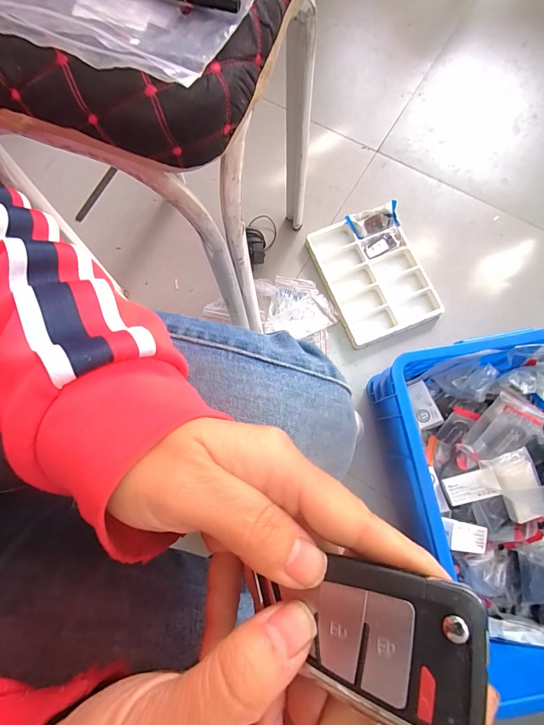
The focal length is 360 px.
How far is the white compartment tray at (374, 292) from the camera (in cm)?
68.7
